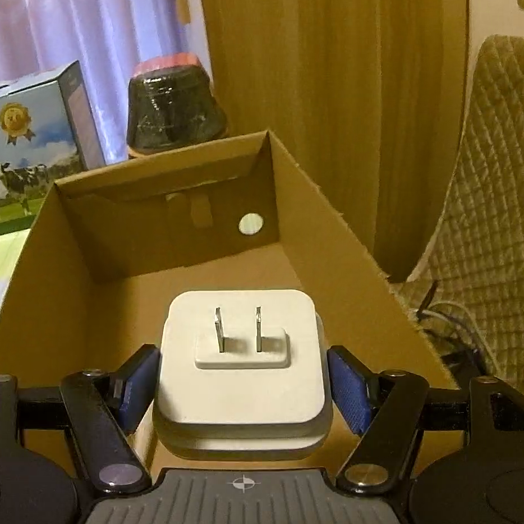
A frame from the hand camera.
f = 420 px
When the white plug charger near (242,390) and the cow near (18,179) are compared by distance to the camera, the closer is the white plug charger.
